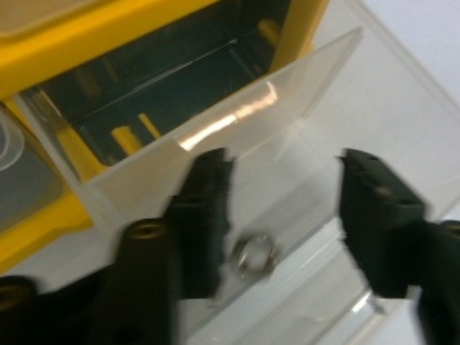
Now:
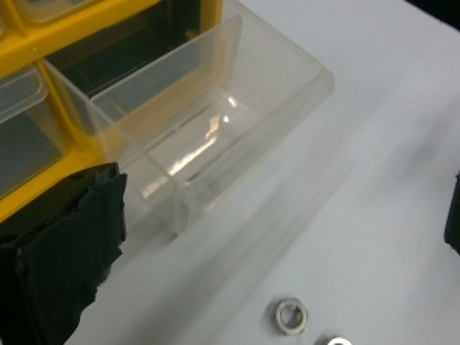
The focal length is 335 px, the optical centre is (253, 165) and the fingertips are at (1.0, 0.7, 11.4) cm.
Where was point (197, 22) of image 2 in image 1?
[283, 13]
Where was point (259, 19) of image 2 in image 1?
[391, 37]
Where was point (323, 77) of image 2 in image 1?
out of view
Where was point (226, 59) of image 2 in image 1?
[318, 82]
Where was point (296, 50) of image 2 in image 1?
[448, 106]
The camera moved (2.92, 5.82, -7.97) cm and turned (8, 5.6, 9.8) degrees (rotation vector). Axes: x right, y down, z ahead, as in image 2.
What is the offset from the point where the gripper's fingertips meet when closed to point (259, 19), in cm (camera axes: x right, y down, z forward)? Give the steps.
In image 1: (391, 37)
Lens distortion: small
Corrected for the turn = (391, 37) rotated by (-8, -5.6, -9.8) degrees = (331, 74)
Shift in x = 331 − 259 = 72 px
Pixels from centre = 331 − 253 = 78 px
Depth = (focal length × move right − pixels from centre × move ahead) ÷ shift = (335 × 2.92 − 78 × (-7.97)) ÷ 72 = (978.2 − (-621.66)) ÷ 72 = 1599.86 ÷ 72 = 22.2 cm
Right of the camera = (x − centre x) × depth ÷ focal length = (259 − 253) × 22.2 ÷ 335 = 0.4 cm
Down from the camera = (y − centre y) × depth ÷ focal length = (19 − 165) × 22.2 ÷ 335 = -9.7 cm
Offset = (right, down, depth) − fingertips = (0.4, -9.7, 22.2) − (1.0, 0.7, 11.4) = (-0.6, -10.4, 10.8) cm
Between the fingers? no
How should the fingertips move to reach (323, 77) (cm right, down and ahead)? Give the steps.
In image 1: out of view, so can't triangulate
Estimated depth ≈ 19.7 cm
Right of the camera = (x − centre x) × depth ÷ focal length = (323 − 253) × 19.7 ÷ 335 = 4.1 cm
Down from the camera = (y − centre y) × depth ÷ focal length = (77 − 165) × 19.7 ÷ 335 = -5.2 cm
Offset = (right, down, depth) − fingertips = (4.1, -5.2, 19.7) − (1.0, 0.7, 11.4) = (3.1, -5.9, 8.3) cm
Between the fingers? no
